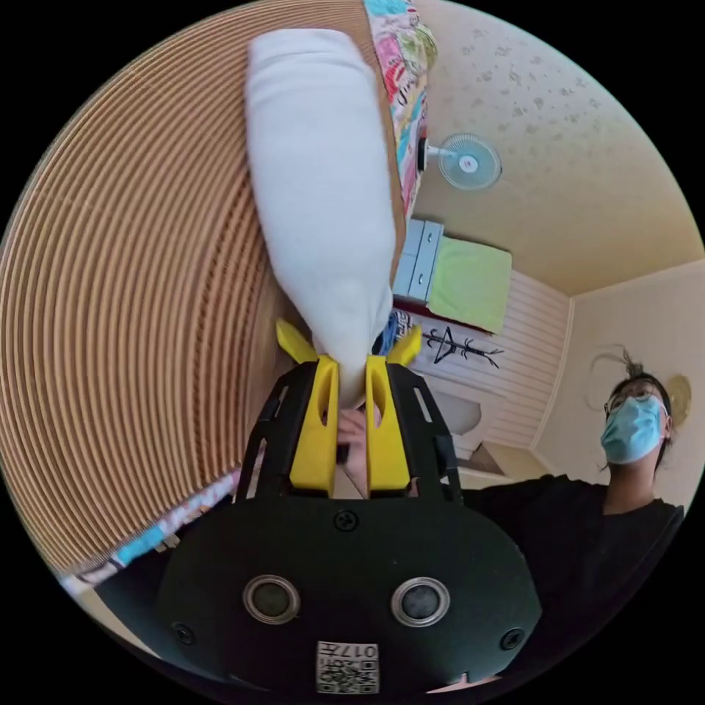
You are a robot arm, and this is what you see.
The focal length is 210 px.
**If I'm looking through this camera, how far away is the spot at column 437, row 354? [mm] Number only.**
2086

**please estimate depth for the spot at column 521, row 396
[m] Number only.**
1.972

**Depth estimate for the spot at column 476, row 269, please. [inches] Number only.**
66.2

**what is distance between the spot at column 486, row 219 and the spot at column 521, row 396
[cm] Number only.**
195.1

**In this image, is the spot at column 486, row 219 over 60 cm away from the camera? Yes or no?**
Yes

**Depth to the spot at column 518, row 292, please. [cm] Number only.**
185.9

